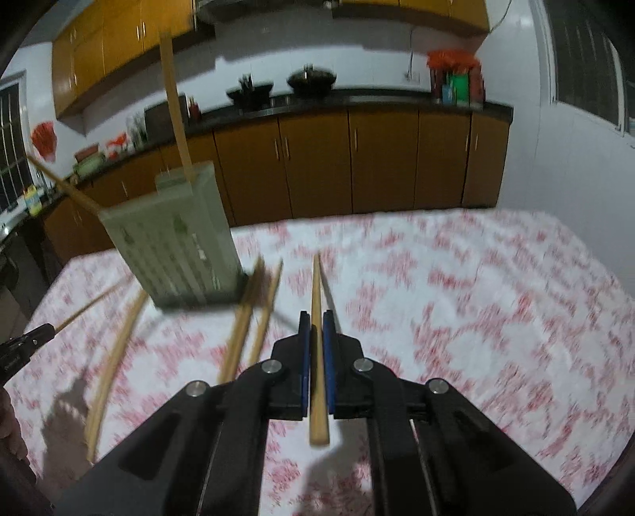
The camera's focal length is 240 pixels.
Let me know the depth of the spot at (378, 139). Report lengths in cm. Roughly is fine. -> 123 cm or so.
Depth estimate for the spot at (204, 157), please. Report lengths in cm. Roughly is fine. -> It's roughly 124 cm from the lens.
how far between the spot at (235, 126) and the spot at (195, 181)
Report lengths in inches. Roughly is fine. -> Roughly 49 in in a straight line.
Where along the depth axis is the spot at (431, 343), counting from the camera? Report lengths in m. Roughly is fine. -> 0.20 m, roughly.
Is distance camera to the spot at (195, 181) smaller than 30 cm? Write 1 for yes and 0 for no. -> 1
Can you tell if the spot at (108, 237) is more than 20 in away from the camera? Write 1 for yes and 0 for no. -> 1
